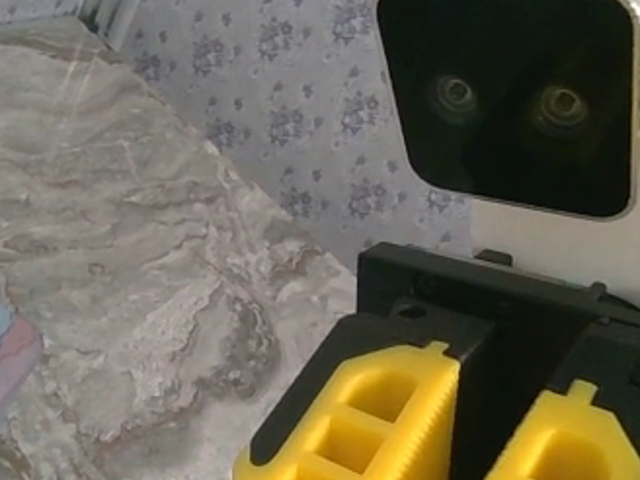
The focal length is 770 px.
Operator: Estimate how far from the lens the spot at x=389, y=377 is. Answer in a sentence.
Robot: The camera is 134 mm from the spot at x=389, y=377.
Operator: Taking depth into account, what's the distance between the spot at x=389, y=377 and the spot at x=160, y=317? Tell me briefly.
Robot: Just about 464 mm.
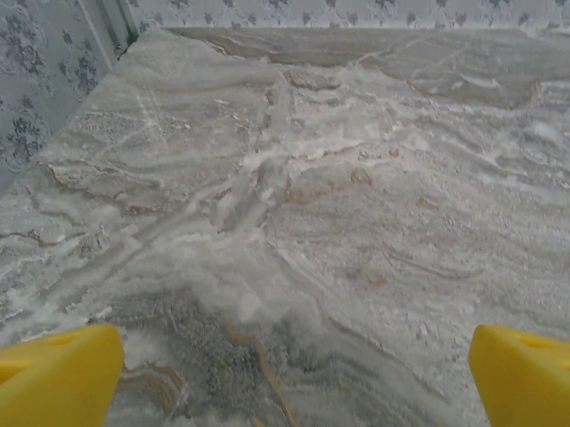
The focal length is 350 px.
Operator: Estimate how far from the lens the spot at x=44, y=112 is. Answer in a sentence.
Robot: The camera is 343 mm from the spot at x=44, y=112.
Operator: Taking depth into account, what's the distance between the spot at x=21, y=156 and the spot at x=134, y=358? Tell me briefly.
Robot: Just about 270 mm.
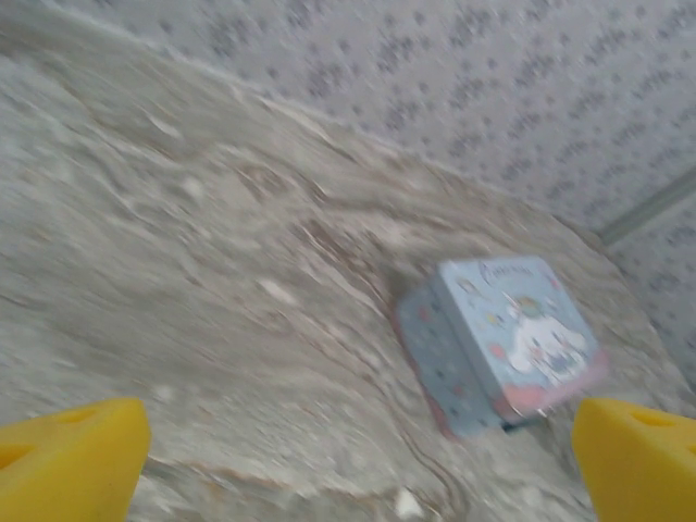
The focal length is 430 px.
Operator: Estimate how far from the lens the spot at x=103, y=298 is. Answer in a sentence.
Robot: The camera is 262 mm from the spot at x=103, y=298.
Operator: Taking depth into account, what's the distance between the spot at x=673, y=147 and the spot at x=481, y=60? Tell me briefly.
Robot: Just about 417 mm.
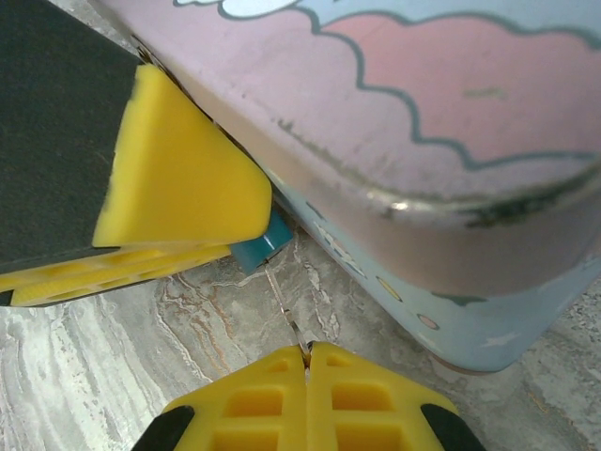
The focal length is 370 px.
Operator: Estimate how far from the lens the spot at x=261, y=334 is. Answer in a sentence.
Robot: The camera is 130 mm from the spot at x=261, y=334.
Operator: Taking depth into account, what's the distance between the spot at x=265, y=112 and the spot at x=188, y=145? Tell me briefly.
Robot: Just about 26 mm.
